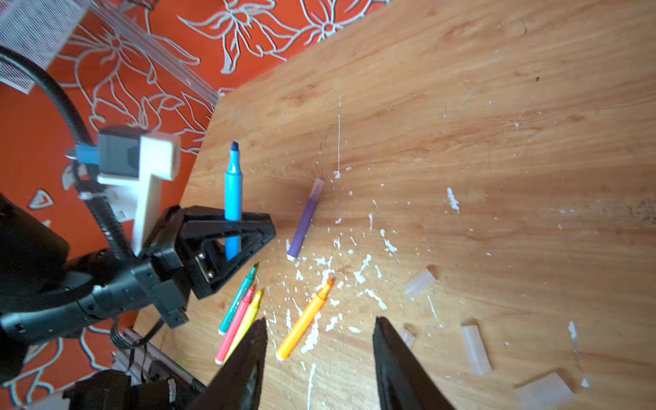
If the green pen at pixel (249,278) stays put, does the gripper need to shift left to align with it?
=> Yes.
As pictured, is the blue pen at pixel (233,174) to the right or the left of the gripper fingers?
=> Left.
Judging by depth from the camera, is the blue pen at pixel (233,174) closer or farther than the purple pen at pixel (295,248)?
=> Closer.
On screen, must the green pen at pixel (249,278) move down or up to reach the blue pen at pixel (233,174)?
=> Up.
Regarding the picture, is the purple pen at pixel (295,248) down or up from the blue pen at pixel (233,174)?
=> Down.
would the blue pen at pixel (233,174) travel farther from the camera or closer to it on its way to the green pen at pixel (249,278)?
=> Farther.
